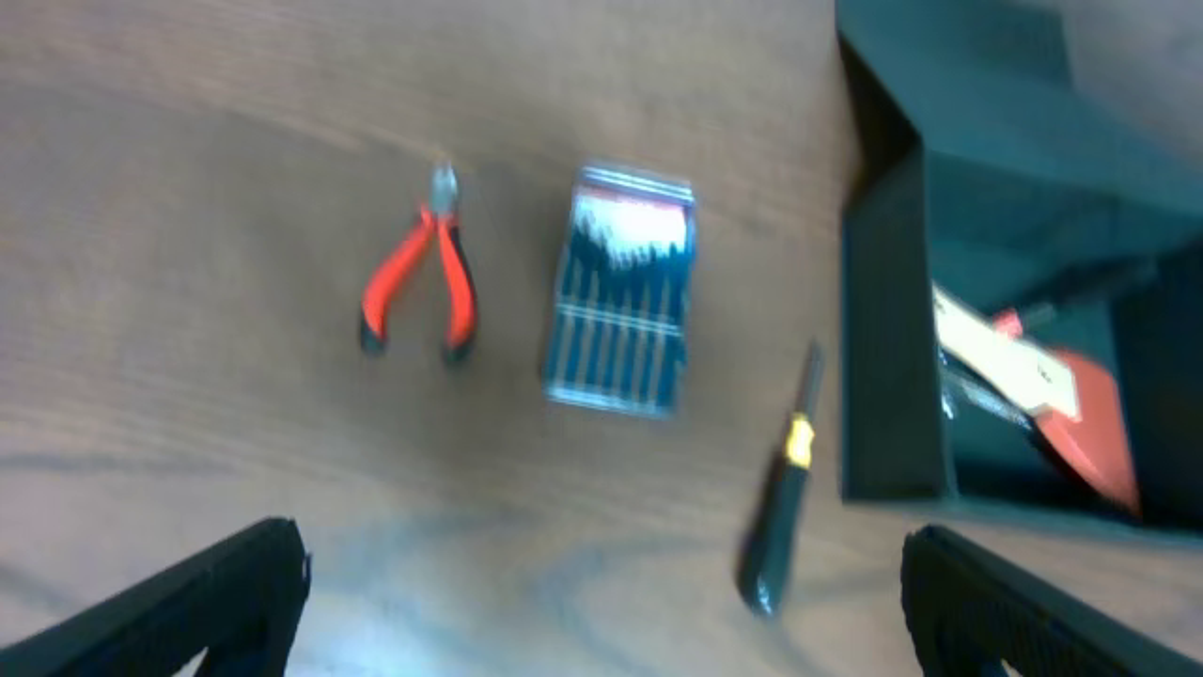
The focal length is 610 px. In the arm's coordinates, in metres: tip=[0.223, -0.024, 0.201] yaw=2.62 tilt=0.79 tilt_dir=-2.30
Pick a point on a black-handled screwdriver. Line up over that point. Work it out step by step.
Black-handled screwdriver: pixel (762, 576)
Going straight down, the gripper lands at: (511, 540)
Offset right in the image ≈ 0.122 m
Offset up in the image ≈ -0.015 m
Image right, in the arm's axes = (cos(yaw), sin(yaw)) = (cos(2.62), sin(2.62)) = (-0.867, 0.498)
Image up, in the arm's axes = (-sin(yaw), cos(yaw)) = (-0.498, -0.867)
Move = offset right · image right + offset up · image up = 0.122 · (-0.867, 0.498) + (-0.015) · (-0.498, -0.867) = (-0.098, 0.074) m
Target = tip + move = (0.223, -0.024) + (-0.098, 0.074) = (0.125, 0.050) m
Distance to move = √((-0.098)² + 0.074²) = 0.123 m
Lined up before moving (within 0.02 m)? 0.123 ≥ 0.02, so no
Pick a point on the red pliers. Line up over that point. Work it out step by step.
Red pliers: pixel (440, 209)
Going straight down, the gripper lands at: (511, 540)
Offset right in the image ≈ -0.048 m
Offset up in the image ≈ 0.170 m
Image right, in the arm's axes = (cos(yaw), sin(yaw)) = (cos(2.62), sin(2.62)) = (-0.867, 0.498)
Image up, in the arm's axes = (-sin(yaw), cos(yaw)) = (-0.498, -0.867)
Move = offset right · image right + offset up · image up = -0.048 · (-0.867, 0.498) + 0.170 · (-0.498, -0.867) = (-0.043, -0.171) m
Target = tip + move = (0.223, -0.024) + (-0.043, -0.171) = (0.180, -0.195) m
Distance to move = √((-0.043)² + (-0.171)²) = 0.176 m
Lined up before moving (within 0.02 m)? 0.176 ≥ 0.02, so no
